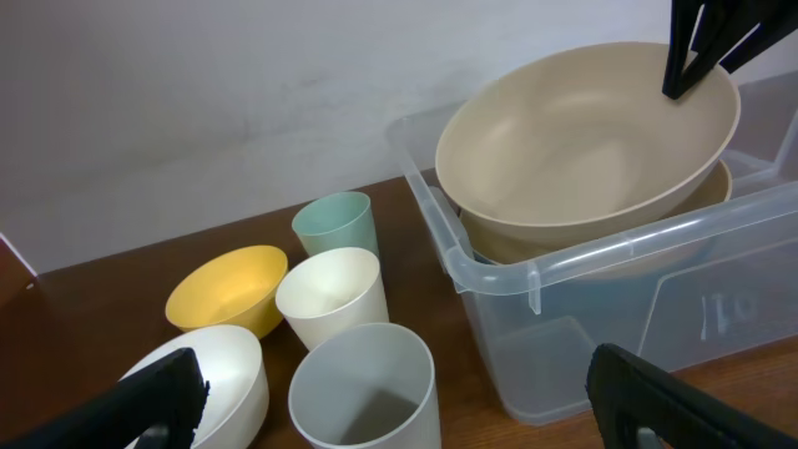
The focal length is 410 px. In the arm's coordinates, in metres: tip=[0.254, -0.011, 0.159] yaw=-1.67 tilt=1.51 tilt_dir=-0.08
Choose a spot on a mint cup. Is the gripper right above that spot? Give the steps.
Mint cup: at (331, 217)
Where the gripper would land: below the image
Gap right in the image ≈ -0.093 m
Gap up in the image ≈ 0.285 m
Image right, in the arm's axes = (cos(yaw), sin(yaw)) = (cos(-1.67), sin(-1.67)) = (-0.099, -0.995)
Image up, in the arm's axes = (-sin(yaw), cos(yaw)) = (0.995, -0.099)
Move = gap right × image right + gap up × image up = -0.093 × (-0.099, -0.995) + 0.285 × (0.995, -0.099) = (0.293, 0.064) m
Target = tip + move = (0.254, -0.011) + (0.293, 0.064) = (0.547, 0.053) m
Distance to move = √(0.293² + 0.064²) = 0.300 m
Lined up (within 0.02 m)? 0.300 ≥ 0.02, so no
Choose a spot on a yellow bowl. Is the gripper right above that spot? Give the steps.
Yellow bowl: at (222, 294)
Where the gripper would land: below the image
Gap right in the image ≈ -0.230 m
Gap up in the image ≈ 0.270 m
Image right, in the arm's axes = (cos(yaw), sin(yaw)) = (cos(-1.67), sin(-1.67)) = (-0.099, -0.995)
Image up, in the arm's axes = (-sin(yaw), cos(yaw)) = (0.995, -0.099)
Move = gap right × image right + gap up × image up = -0.230 × (-0.099, -0.995) + 0.270 × (0.995, -0.099) = (0.291, 0.202) m
Target = tip + move = (0.254, -0.011) + (0.291, 0.202) = (0.545, 0.191) m
Distance to move = √(0.291² + 0.202²) = 0.354 m
Lined up (within 0.02 m)? 0.354 ≥ 0.02, so no
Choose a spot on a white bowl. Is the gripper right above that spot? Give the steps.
White bowl: at (226, 344)
Where the gripper would land: below the image
Gap right in the image ≈ -0.176 m
Gap up in the image ≈ 0.169 m
Image right, in the arm's axes = (cos(yaw), sin(yaw)) = (cos(-1.67), sin(-1.67)) = (-0.099, -0.995)
Image up, in the arm's axes = (-sin(yaw), cos(yaw)) = (0.995, -0.099)
Move = gap right × image right + gap up × image up = -0.176 × (-0.099, -0.995) + 0.169 × (0.995, -0.099) = (0.186, 0.158) m
Target = tip + move = (0.254, -0.011) + (0.186, 0.158) = (0.440, 0.147) m
Distance to move = √(0.186² + 0.158²) = 0.244 m
Lined up (within 0.02 m)? 0.244 ≥ 0.02, so no
